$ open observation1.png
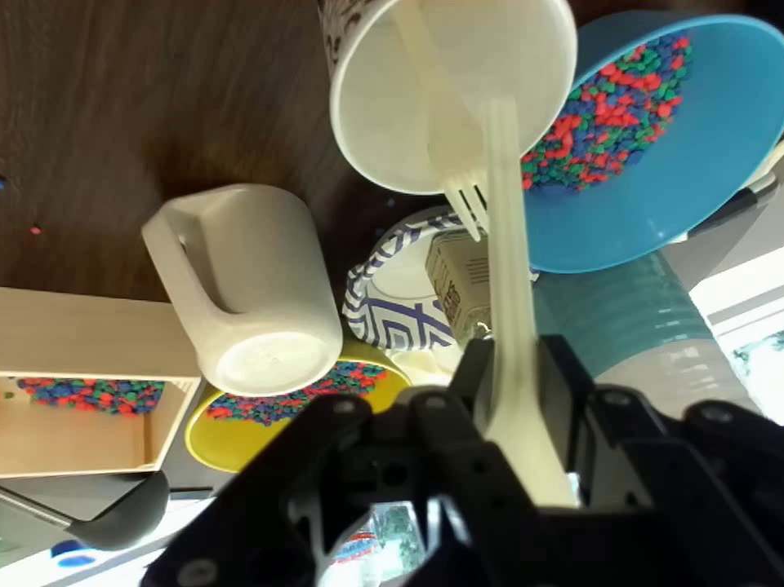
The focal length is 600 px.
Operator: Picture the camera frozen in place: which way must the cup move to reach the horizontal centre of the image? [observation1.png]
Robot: right
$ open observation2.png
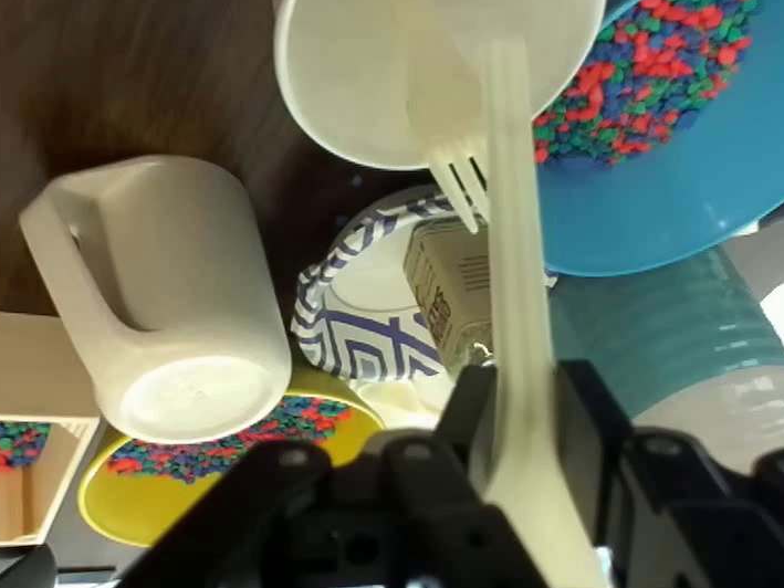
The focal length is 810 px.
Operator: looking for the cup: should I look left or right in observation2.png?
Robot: left
